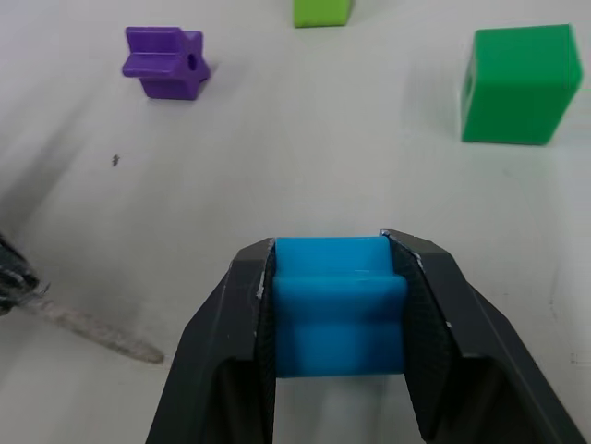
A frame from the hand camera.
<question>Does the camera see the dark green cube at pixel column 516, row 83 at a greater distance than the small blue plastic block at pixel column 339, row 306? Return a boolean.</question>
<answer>true</answer>
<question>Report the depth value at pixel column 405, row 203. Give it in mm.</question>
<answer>126mm</answer>
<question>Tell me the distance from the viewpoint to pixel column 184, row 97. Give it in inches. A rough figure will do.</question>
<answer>7in</answer>
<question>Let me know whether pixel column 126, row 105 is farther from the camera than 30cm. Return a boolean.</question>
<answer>false</answer>
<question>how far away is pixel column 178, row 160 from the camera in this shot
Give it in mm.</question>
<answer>162mm</answer>
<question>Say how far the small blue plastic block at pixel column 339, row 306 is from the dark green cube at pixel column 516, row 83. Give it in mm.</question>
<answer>97mm</answer>
